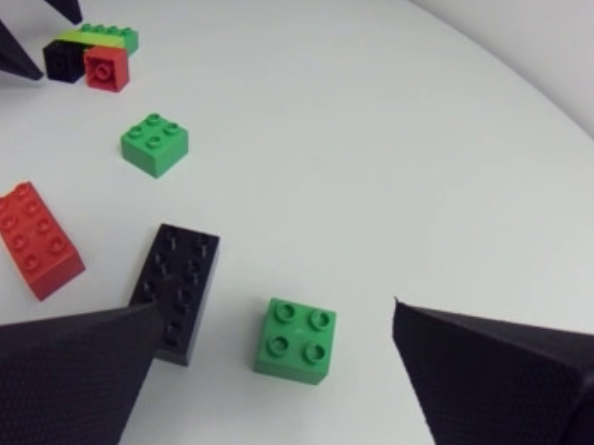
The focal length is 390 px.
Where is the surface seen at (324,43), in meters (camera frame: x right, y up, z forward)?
(0.031, 0.194, 0.391)

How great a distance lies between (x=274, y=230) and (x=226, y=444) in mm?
120

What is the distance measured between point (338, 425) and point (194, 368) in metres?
0.07

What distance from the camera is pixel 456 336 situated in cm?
7.9

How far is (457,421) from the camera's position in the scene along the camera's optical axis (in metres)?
0.07

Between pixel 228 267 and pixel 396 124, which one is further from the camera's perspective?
pixel 396 124

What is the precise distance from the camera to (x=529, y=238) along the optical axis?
0.27 m

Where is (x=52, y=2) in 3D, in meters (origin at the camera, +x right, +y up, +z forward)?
(-0.207, 0.187, 0.244)

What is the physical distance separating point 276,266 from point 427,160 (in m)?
0.16

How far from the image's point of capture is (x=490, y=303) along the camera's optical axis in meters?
0.22

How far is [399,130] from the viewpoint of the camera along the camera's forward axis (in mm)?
312

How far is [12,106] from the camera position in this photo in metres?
0.25

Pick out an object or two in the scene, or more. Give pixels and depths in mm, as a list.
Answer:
- single green brick (295, 336): 167 mm

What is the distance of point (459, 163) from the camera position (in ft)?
0.99

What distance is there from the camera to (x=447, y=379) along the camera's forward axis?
0.267 feet

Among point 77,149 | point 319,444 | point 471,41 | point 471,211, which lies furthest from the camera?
point 471,41

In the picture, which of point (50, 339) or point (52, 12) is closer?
point (50, 339)

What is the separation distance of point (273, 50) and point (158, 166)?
203 mm
